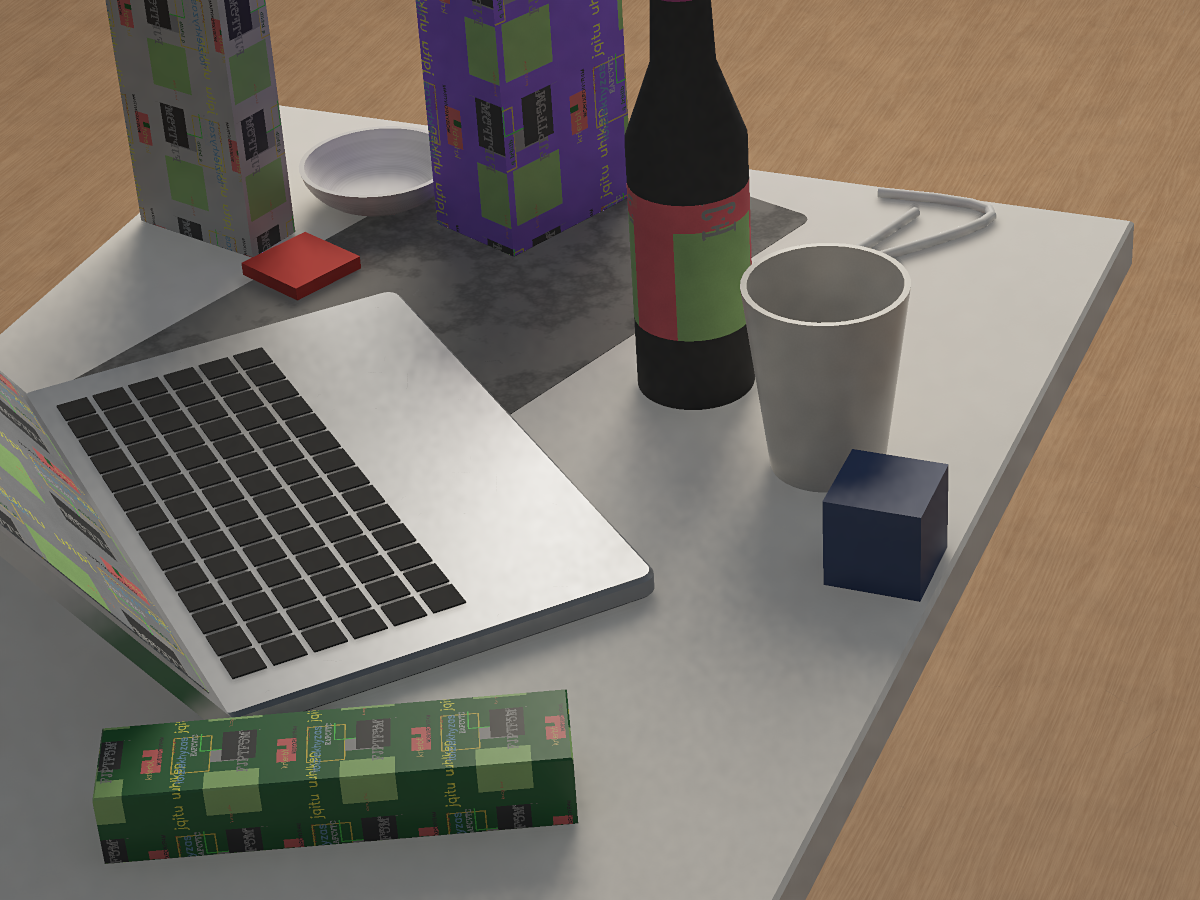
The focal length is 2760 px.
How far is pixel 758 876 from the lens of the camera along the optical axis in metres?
1.089

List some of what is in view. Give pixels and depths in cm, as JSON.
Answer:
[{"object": "tile", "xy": [301, 265], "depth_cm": 152.2}, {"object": "box", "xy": [335, 776], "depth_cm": 110.2}]

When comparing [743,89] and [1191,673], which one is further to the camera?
[743,89]

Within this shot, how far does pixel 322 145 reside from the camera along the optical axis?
161.0 centimetres

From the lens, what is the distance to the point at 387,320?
1.456m

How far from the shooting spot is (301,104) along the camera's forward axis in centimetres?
389.9

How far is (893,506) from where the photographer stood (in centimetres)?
122.3

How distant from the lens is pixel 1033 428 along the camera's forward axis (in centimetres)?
137.4

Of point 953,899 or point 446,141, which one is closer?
point 446,141

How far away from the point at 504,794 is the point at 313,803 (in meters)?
0.077

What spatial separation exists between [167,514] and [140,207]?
0.332 metres

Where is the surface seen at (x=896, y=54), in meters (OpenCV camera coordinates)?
(0.422, -0.563, 3.930)

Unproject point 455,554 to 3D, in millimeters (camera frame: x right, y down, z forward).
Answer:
(-66, 48, 1268)

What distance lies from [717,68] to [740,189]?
61mm

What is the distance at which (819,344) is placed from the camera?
1.261m

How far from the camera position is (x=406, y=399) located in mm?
1387

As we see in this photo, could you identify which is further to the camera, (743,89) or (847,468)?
(743,89)

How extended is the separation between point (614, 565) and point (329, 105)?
2719mm
